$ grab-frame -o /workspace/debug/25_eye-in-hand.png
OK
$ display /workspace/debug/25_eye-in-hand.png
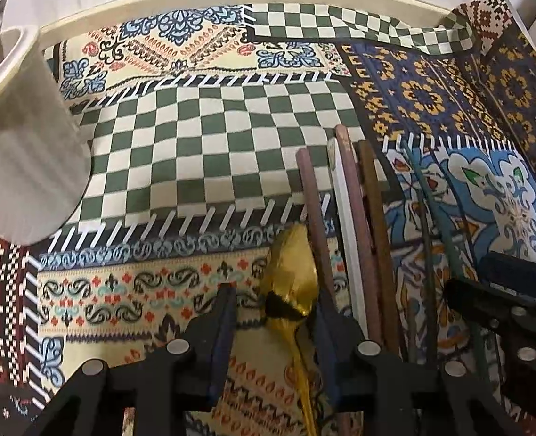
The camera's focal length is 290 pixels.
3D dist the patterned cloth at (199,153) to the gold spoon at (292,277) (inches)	3.5
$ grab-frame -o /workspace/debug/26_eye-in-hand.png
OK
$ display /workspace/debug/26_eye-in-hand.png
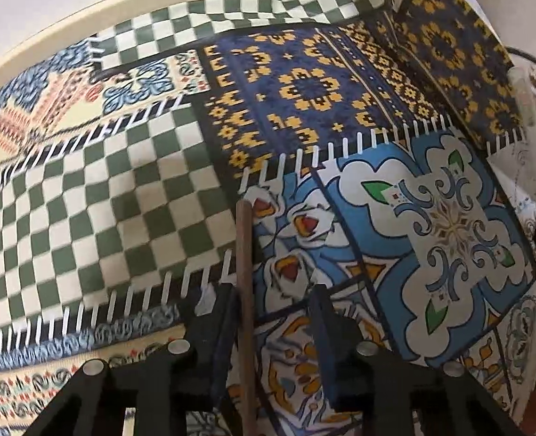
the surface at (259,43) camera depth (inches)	7.4
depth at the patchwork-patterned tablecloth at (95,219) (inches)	5.3
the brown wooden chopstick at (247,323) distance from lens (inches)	4.7
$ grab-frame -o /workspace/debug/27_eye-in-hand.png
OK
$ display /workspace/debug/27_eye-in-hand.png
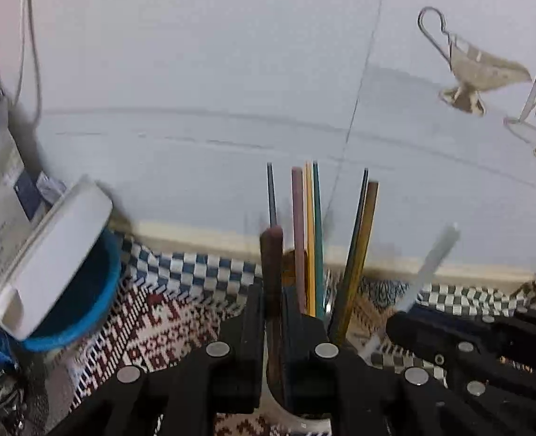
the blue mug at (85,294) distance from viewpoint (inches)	10.4
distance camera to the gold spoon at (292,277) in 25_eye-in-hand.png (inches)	4.4
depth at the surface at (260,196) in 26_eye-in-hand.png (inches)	5.7
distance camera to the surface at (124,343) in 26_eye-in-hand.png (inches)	4.5
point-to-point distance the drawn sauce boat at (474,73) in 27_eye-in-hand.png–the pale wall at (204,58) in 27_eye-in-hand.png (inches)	9.1
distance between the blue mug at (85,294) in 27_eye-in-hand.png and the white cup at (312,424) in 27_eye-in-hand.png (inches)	10.2
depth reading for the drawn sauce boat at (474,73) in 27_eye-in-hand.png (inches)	7.1
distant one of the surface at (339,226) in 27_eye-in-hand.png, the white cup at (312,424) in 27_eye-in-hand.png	surface at (339,226) in 27_eye-in-hand.png
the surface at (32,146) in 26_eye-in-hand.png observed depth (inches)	5.7
